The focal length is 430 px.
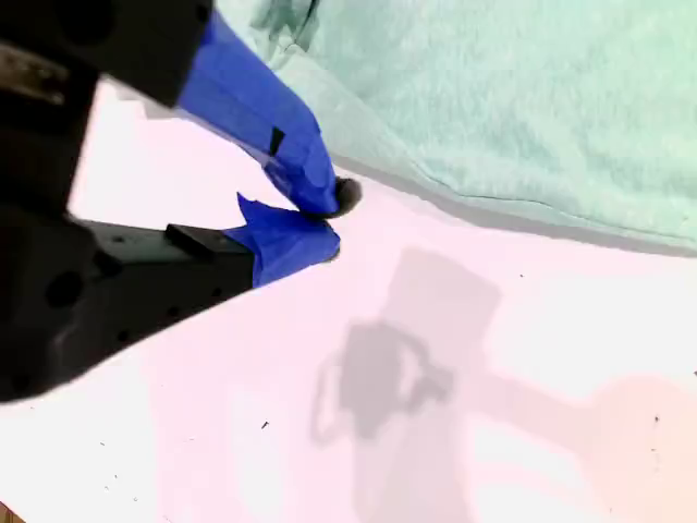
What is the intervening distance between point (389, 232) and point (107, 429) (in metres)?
0.25

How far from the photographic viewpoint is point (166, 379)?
266 mm

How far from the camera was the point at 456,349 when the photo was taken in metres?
0.17

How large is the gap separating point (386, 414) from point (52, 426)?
294mm

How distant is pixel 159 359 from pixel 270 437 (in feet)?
0.31

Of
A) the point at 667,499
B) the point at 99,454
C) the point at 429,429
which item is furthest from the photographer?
the point at 99,454

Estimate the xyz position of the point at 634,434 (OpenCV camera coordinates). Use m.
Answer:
(0.087, 0.052, 0.131)

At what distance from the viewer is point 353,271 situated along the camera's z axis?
0.20 metres

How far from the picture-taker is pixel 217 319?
24.7 cm

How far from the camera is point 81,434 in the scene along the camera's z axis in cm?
30.8

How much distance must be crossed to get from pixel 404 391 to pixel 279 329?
7.6 cm

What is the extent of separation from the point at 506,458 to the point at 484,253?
0.07m

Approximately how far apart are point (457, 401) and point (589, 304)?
6.0cm

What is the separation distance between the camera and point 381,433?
18.6 centimetres

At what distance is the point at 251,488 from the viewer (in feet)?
0.76

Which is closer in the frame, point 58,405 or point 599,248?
point 599,248

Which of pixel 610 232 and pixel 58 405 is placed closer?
pixel 610 232

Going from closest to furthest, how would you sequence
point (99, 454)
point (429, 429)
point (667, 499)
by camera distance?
point (667, 499)
point (429, 429)
point (99, 454)

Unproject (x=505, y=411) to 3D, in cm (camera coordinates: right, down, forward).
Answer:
(5.6, 5.2, 15.4)

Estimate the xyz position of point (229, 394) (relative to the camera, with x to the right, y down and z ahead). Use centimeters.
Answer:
(-6.9, 7.2, 24.1)

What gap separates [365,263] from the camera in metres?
0.19

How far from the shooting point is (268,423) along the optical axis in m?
0.23

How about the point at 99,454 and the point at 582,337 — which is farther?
the point at 99,454
